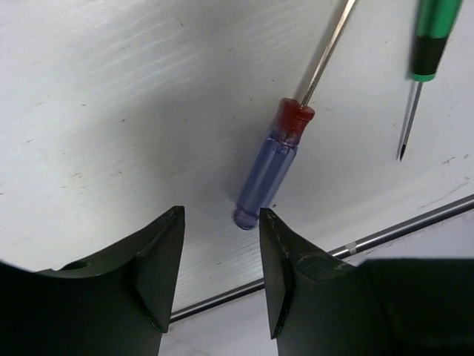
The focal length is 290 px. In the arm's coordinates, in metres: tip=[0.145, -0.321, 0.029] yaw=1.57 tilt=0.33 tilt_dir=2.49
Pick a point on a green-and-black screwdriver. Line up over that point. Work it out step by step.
Green-and-black screwdriver: at (438, 14)
Where the gripper would land: (216, 193)
Offset right in the picture: about 0.091 m
Offset up in the picture: about 0.086 m
Picture right, in the arm's axes = (cos(yaw), sin(yaw)) = (cos(1.57), sin(1.57)) = (0.001, 1.000)
Picture up, in the arm's axes = (-sin(yaw), cos(yaw)) = (-1.000, 0.001)
Move = offset right * picture right + offset up * picture up = 0.091 * (0.001, 1.000) + 0.086 * (-1.000, 0.001) = (-0.086, 0.091) m
New position = tip + move = (0.145, -0.321) + (-0.086, 0.091) = (0.059, -0.230) m
Distance to move = sqrt((-0.086)^2 + 0.091^2) = 0.125 m
Already lined up (within 0.02 m)? 0.125 >= 0.02, so no
